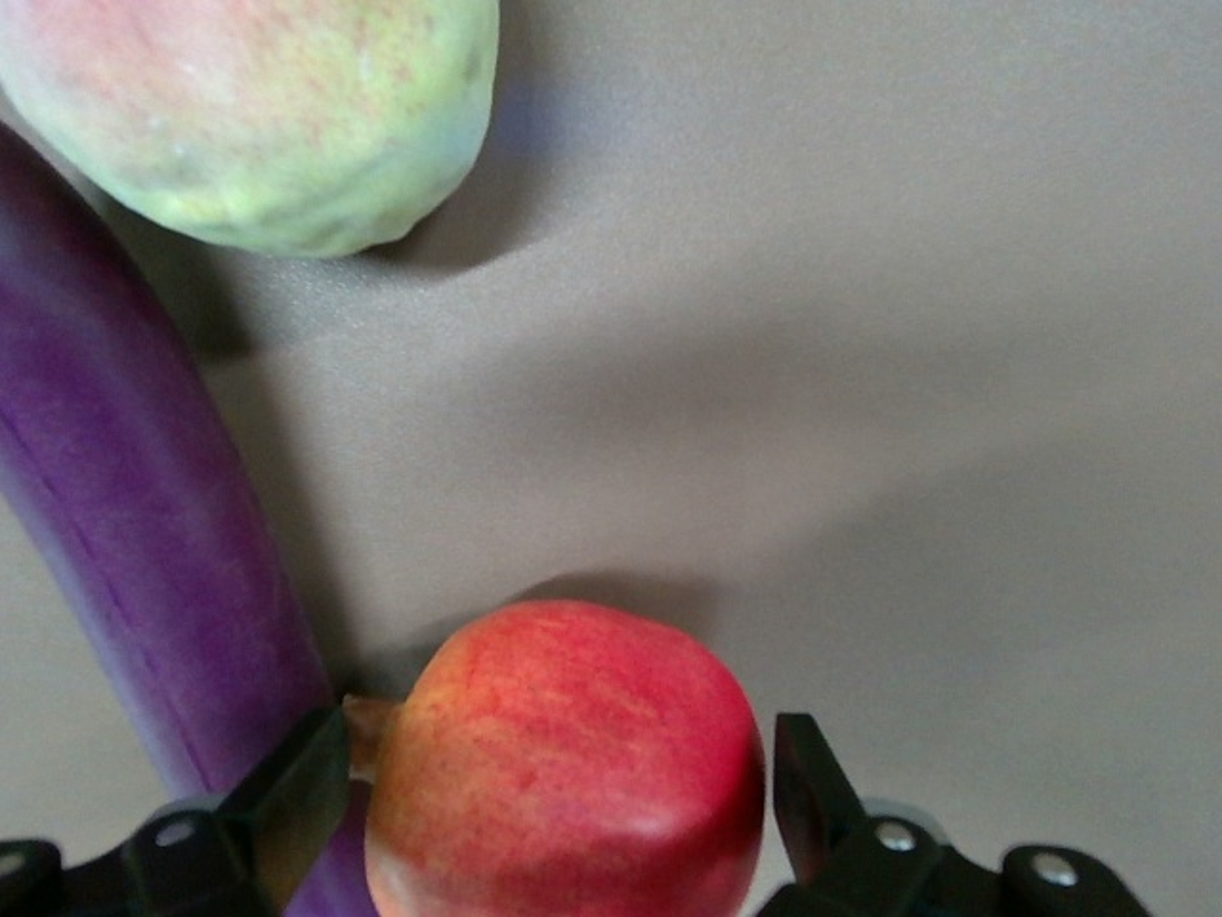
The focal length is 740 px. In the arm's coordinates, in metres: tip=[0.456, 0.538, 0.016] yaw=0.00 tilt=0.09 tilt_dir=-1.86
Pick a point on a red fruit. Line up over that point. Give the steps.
Red fruit: pixel (573, 765)
Spot straight below the gripper: (567, 730)
Offset right in the image ≈ 0.005 m
Offset up in the image ≈ 0.019 m (measured in the arm's xy plane; from this camera angle, the point appears below the landing spot)
Image right, in the arm's axes = (cos(yaw), sin(yaw)) = (cos(0.00), sin(0.00)) = (1.000, 0.000)
Image up, in the arm's axes = (-sin(yaw), cos(yaw)) = (0.000, 1.000)
Move = offset right · image right + offset up · image up = 0.005 · (1.000, 0.000) + 0.019 · (0.000, 1.000) = (0.005, 0.019) m
Goal = tip + move = (0.456, 0.538) + (0.005, 0.019) = (0.461, 0.557) m
Distance to move = √(0.005² + 0.019²) = 0.01965 m
Lined up to begin with (within 0.02 m)? 0.01965 < 0.02, so yes
